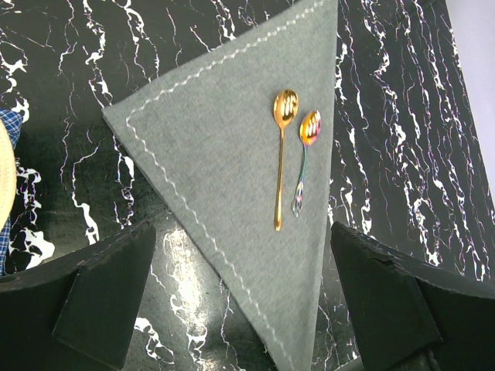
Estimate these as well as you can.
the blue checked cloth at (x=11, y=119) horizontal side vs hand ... left
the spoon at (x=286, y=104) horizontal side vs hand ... right
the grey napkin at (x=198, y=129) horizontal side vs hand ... left
